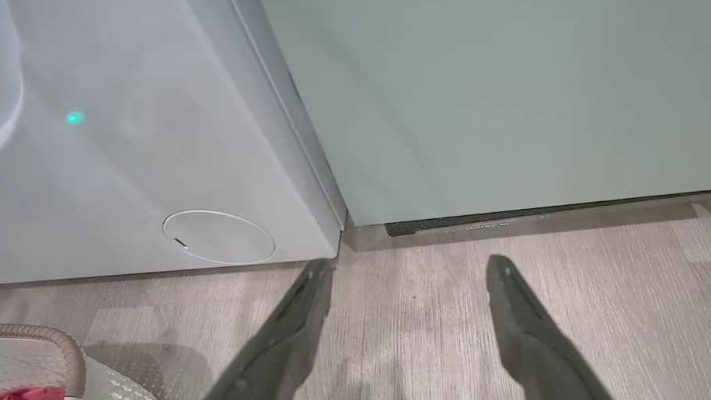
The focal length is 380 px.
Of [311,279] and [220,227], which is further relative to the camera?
[220,227]

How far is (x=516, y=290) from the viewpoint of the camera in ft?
0.280

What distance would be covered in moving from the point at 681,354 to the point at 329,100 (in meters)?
0.393

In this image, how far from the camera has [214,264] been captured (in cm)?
46.8

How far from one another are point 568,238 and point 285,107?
0.346 metres

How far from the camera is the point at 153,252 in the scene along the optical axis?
44.8 centimetres

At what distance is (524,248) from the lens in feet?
1.382

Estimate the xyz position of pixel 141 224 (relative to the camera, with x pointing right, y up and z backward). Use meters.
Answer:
(-0.209, -0.025, -0.398)

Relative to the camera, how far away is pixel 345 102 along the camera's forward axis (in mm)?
262

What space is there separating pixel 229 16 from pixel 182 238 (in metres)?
0.265

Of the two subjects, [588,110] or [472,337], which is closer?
[588,110]

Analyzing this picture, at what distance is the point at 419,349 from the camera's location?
383 millimetres

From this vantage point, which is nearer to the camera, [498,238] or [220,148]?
[220,148]

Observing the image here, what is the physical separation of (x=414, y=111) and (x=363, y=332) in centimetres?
25.4

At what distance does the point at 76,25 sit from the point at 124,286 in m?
0.401

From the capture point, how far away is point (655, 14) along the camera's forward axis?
0.196 m

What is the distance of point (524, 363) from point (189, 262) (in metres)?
0.457

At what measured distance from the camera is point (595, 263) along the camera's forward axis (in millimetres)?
391

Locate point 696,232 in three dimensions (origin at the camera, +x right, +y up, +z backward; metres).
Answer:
(0.387, -0.037, -0.380)

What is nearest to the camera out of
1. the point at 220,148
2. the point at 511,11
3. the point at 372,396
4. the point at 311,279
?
the point at 311,279

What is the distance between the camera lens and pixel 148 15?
0.710 feet

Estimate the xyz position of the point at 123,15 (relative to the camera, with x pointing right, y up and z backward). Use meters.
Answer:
(-0.124, 0.099, -0.218)

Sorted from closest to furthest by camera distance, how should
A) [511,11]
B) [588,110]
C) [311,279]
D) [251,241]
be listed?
[311,279] → [511,11] → [588,110] → [251,241]
